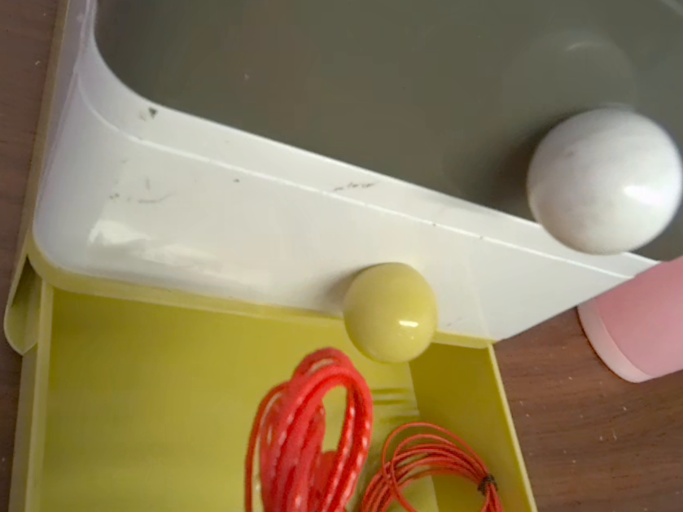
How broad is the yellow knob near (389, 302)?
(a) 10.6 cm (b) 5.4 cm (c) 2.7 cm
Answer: (c)
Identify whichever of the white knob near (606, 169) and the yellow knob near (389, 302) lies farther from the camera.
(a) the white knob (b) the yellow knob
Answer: (b)
